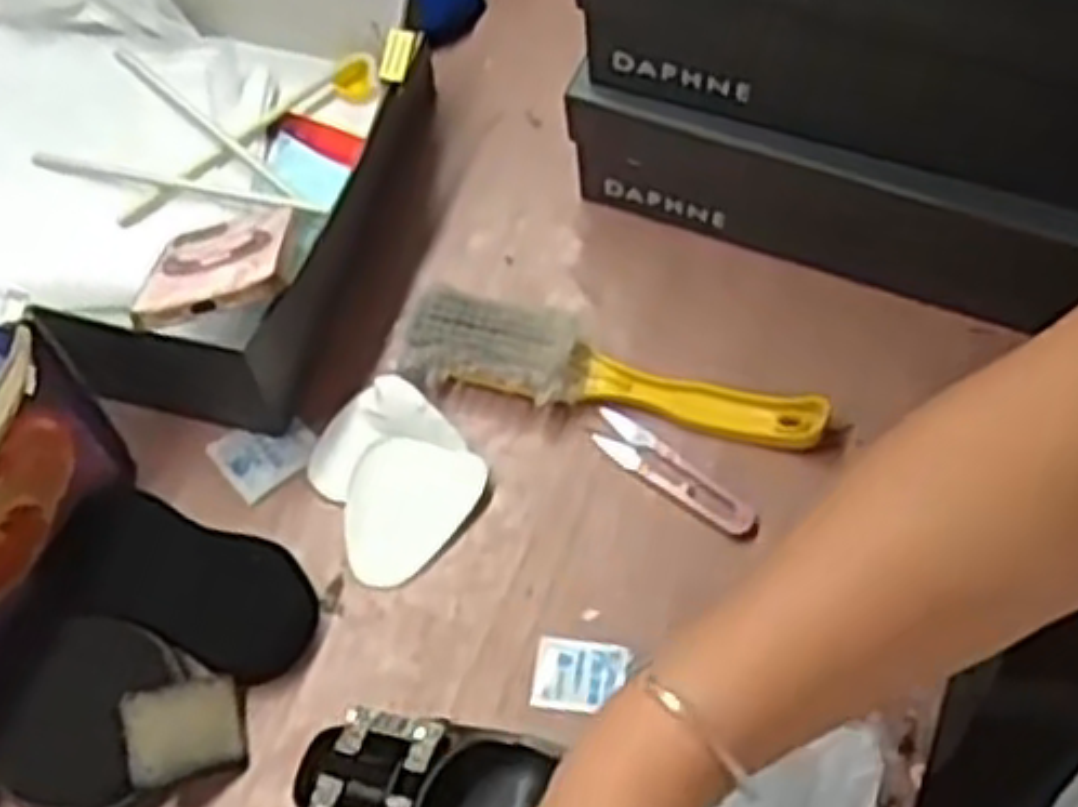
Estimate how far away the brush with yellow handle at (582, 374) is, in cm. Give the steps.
Endpoints: (403, 325), (836, 422)
Real size ≈ 24.0 cm
Apparent size = √((836 − 403)² + (422 − 325)²) = 444 px
Focal length ≈ 1400 px
Distance from the camera = focal length × real size ÷ apparent size = 1400 × 24.0 ÷ 444 = 75.7 cm
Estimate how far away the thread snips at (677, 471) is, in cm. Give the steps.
Endpoints: (596, 422), (758, 528)
Real size ≈ 10.3 cm
Apparent size = √((758 − 596)² + (528 − 422)²) = 194 px
Distance from the camera = focal length × real size ÷ apparent size = 1400 × 10.3 ÷ 194 = 74.3 cm
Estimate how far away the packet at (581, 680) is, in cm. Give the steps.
Endpoints: (532, 675), (630, 675)
Real size ≈ 4.9 cm
Apparent size = 630 − 532 = 98 px
Distance from the camera = focal length × real size ÷ apparent size = 1400 × 4.9 ÷ 98 = 70.0 cm
